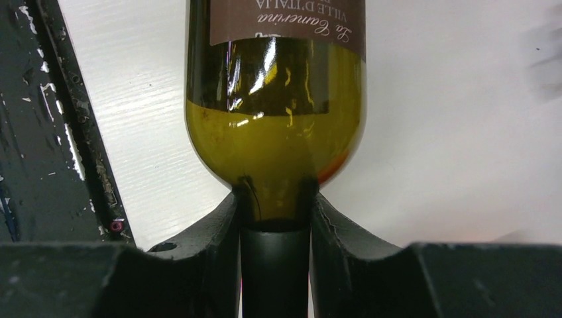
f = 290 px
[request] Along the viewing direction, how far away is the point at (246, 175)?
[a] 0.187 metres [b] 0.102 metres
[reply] [b] 0.102 metres
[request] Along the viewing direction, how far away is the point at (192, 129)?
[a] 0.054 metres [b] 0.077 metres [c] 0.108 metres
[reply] [c] 0.108 metres
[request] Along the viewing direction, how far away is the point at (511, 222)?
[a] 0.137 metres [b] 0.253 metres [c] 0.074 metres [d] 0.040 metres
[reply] [b] 0.253 metres
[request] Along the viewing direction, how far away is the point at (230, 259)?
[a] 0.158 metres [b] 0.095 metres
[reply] [b] 0.095 metres
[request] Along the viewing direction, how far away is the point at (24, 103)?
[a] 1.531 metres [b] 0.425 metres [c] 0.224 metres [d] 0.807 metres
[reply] [c] 0.224 metres
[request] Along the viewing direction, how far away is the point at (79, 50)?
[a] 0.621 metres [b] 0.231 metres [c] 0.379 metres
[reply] [b] 0.231 metres
